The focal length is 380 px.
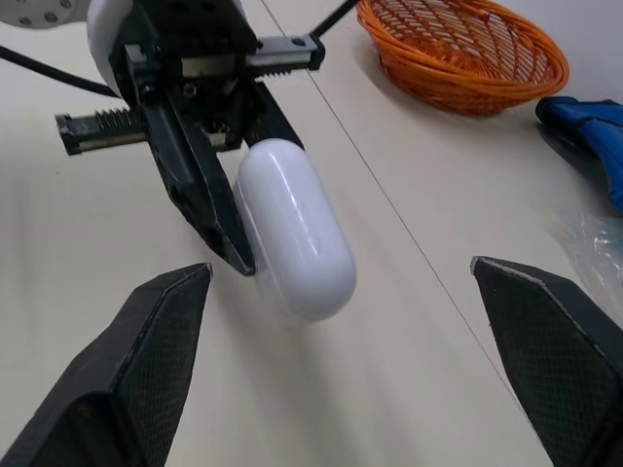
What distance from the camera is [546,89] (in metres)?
0.45

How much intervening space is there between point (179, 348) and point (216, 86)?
115 millimetres

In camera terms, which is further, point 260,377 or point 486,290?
point 260,377

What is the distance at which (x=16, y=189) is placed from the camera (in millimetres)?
283

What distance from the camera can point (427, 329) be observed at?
0.965 feet

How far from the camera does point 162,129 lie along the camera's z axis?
0.14 metres

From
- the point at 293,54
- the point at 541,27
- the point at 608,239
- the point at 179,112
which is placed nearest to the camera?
the point at 179,112

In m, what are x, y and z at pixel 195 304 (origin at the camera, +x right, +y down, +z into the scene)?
(-0.029, 0.017, 0.090)

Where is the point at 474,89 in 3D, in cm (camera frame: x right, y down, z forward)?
(18.6, -16.9, 43.6)

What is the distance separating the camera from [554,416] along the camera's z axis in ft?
0.23

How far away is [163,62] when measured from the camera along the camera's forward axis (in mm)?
136

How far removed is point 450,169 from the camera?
42.6 centimetres

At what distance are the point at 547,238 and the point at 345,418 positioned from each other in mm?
295

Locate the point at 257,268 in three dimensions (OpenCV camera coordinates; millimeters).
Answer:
(-18, 11, 121)

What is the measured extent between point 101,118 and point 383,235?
0.24 metres

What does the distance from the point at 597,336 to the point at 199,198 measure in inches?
4.28

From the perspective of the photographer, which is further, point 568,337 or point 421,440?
point 421,440

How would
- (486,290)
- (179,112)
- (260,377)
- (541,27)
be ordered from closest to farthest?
(486,290) < (179,112) < (260,377) < (541,27)

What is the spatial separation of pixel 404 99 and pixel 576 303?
0.47m

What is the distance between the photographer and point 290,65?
0.17 m

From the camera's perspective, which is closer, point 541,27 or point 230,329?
point 230,329

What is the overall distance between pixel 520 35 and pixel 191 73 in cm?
59.3

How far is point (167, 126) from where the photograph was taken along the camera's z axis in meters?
0.14
